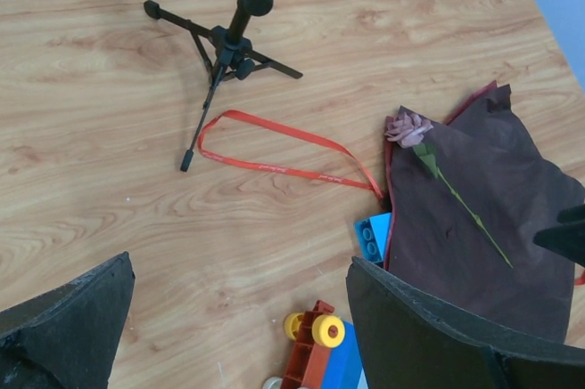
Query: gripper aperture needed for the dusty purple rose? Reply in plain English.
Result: Best guess: 4.2cm.
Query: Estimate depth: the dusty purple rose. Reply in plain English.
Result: Somewhere near 44.7cm.
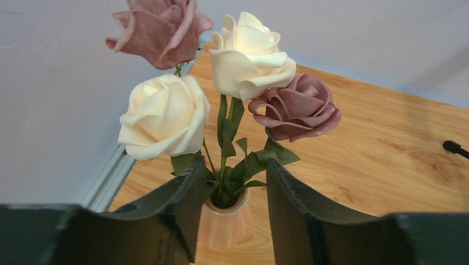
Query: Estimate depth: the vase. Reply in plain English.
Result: Somewhere near 18.1cm.
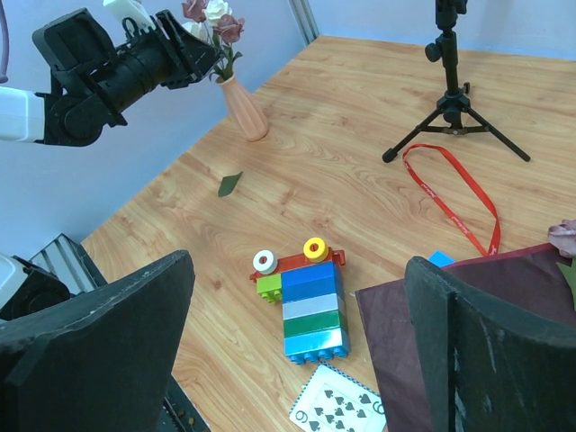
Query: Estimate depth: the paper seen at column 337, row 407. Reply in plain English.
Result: Somewhere near 38.2cm.
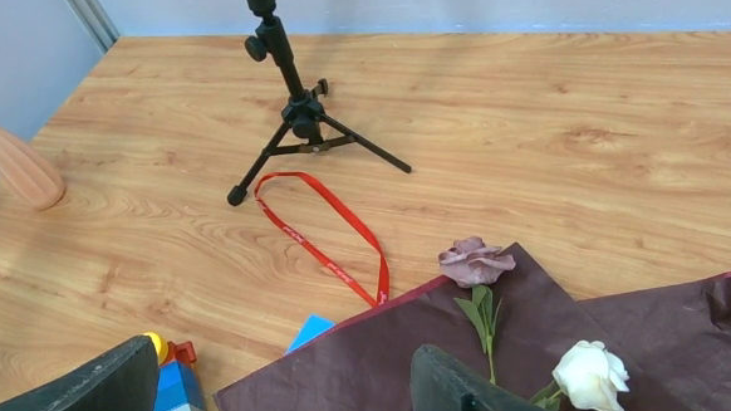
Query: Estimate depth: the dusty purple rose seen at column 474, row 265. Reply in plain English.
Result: Somewhere near 40.6cm.
